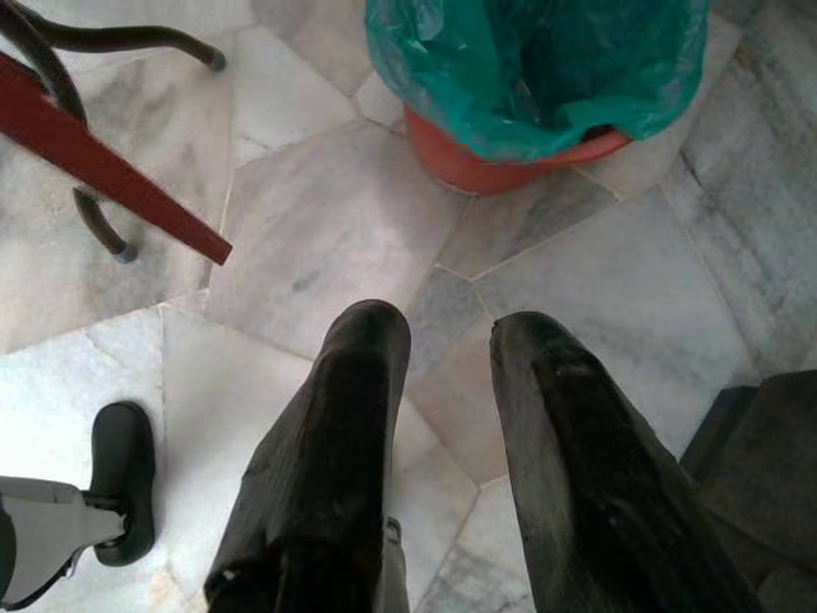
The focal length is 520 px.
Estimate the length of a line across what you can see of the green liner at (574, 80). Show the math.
True span ~ 25.3 cm
Opposite edges: (383, 80), (700, 80)
Span in pixels = 700 - 383 = 317 px
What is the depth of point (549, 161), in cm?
41.0
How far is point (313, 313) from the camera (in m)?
0.65
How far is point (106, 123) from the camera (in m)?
0.66
